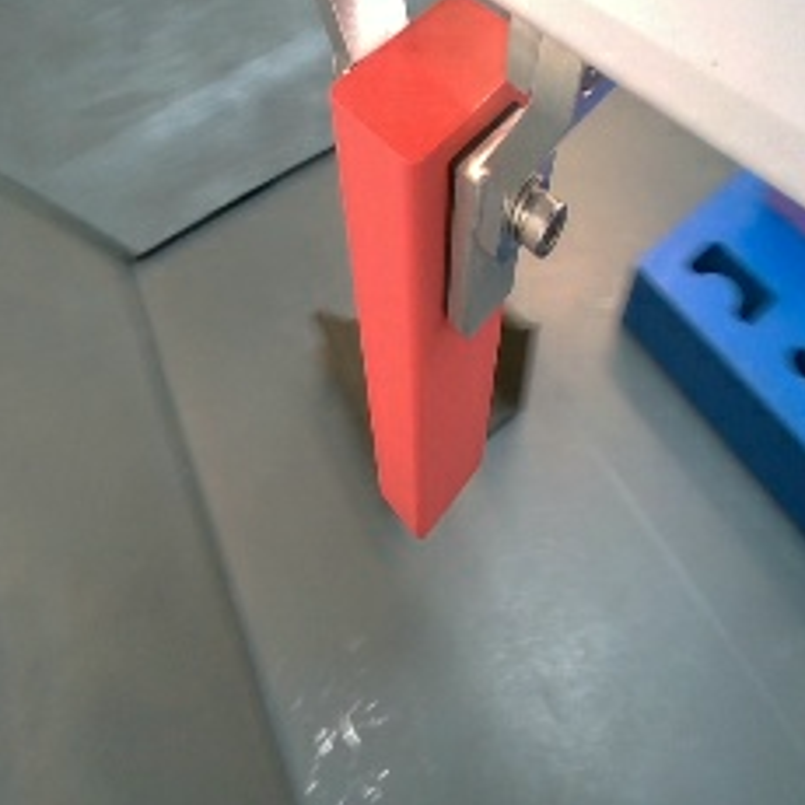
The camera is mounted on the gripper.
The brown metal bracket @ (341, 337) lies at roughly 15.7 inches from the camera.
